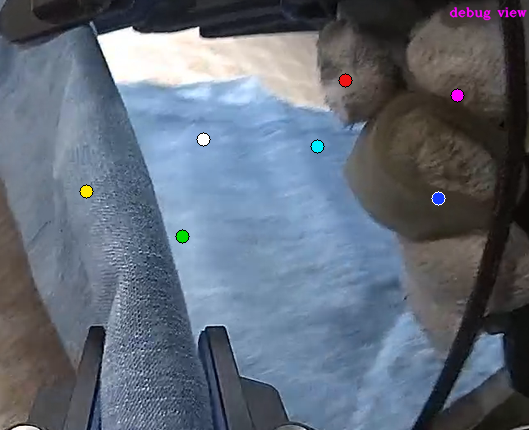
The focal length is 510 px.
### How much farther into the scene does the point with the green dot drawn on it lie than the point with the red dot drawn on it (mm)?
Looks like 146 mm.

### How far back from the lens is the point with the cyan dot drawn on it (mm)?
Its depth is about 368 mm.

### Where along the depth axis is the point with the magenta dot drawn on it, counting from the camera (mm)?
The camera is 84 mm from the point with the magenta dot drawn on it.

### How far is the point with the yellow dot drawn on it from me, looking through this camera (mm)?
I'd say 113 mm.

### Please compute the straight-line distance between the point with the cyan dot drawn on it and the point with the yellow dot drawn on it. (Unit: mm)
approx 272 mm

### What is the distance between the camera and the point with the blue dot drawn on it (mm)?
About 89 mm.

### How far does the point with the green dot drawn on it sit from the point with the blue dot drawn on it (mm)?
About 170 mm apart.

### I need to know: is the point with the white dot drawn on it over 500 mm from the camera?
nope

